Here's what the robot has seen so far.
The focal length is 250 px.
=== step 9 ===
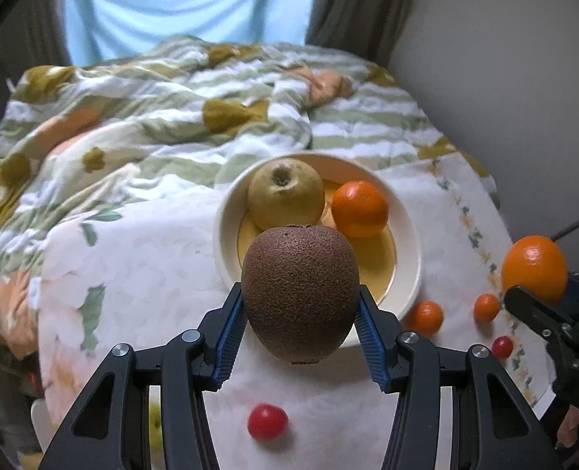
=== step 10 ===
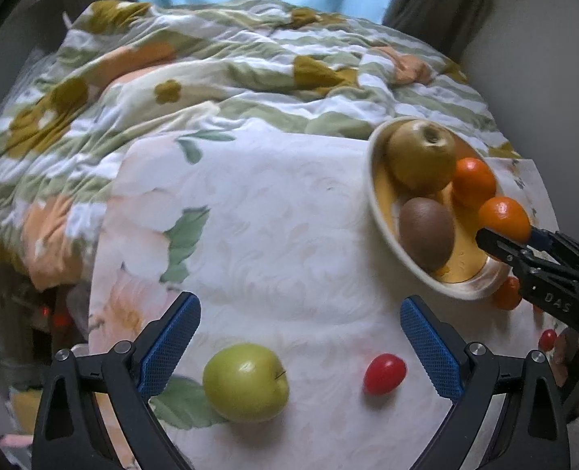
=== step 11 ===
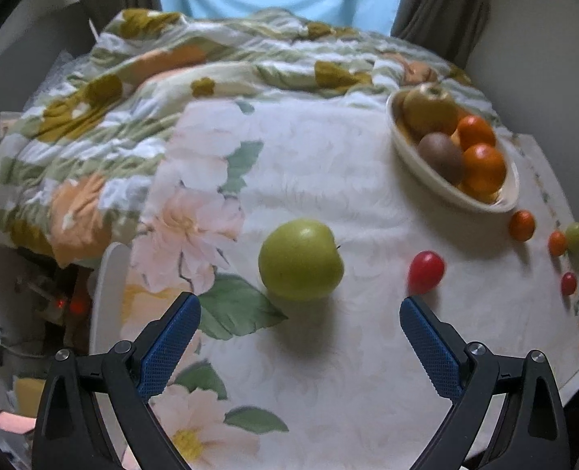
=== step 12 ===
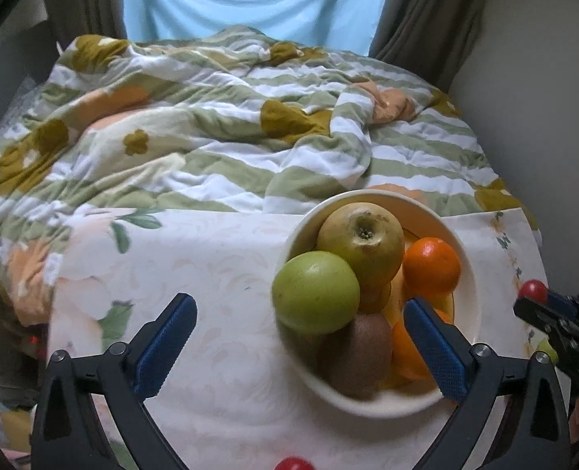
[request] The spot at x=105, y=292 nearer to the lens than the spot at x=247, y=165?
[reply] yes
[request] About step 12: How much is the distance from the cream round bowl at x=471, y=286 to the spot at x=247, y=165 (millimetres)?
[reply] 453 mm
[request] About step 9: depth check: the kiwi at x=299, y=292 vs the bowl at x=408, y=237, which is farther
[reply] the bowl
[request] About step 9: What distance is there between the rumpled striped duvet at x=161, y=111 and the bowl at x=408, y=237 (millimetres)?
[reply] 647 mm
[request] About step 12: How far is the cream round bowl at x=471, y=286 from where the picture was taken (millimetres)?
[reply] 198 mm
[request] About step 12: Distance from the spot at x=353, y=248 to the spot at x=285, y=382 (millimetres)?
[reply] 119 mm
